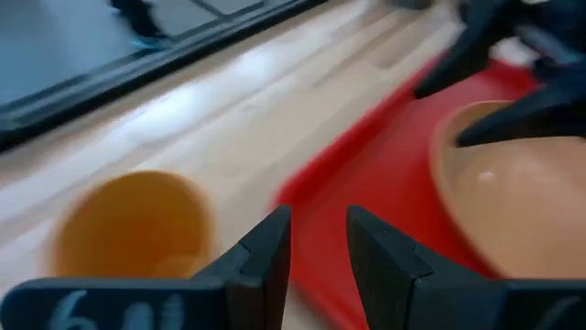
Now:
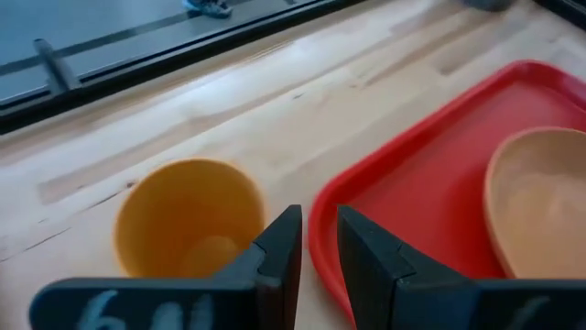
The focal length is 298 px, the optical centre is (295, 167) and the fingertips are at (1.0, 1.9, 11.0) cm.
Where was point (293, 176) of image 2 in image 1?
[249, 184]
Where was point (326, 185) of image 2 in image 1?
[281, 187]
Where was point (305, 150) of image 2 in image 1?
[259, 158]
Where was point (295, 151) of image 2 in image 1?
[249, 161]
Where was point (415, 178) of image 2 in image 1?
[370, 167]
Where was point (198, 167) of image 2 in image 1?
[144, 178]
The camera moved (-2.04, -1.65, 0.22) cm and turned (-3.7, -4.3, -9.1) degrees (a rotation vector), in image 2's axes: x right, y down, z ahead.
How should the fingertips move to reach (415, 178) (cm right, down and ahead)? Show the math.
Same point in image 1: (370, 167)
Lens distortion: small
Without the rotation = (370, 167) rotated by (3.7, 4.3, 9.1) degrees = (395, 162)
Shift in x = 395 − 415 = -20 px
Pixels from centre = 395 − 295 = 100 px
Depth = (focal length × move right − pixels from centre × move ahead) ÷ shift = (298 × (-2.04) − 100 × 0.22) ÷ (-20) = (-607.92 − 22) ÷ (-20) = -629.92 ÷ (-20) = 31.5 cm
Right of the camera = (x − centre x) × depth ÷ focal length = (415 − 295) × 31.5 ÷ 298 = 12.7 cm
Down from the camera = (y − centre y) × depth ÷ focal length = (178 − 167) × 31.5 ÷ 298 = 1.2 cm
From the fingertips = (right, down, depth) − fingertips = (12.7, 1.2, 31.5) − (1.0, 1.9, 11.0) = (11.7, -0.7, 20.5) cm
Is that point where the fingertips would close? no
